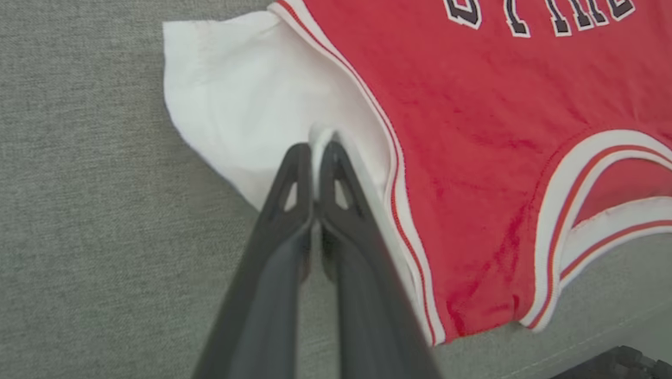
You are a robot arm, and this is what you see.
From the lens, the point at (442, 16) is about 9 in away.
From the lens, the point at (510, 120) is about 9 in away.
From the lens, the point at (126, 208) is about 6 in away.
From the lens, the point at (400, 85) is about 8 in away.
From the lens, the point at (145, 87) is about 6 in away.
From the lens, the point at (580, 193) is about 9 in away.
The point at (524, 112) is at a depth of 9 in.
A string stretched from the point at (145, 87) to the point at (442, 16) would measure 6 in.
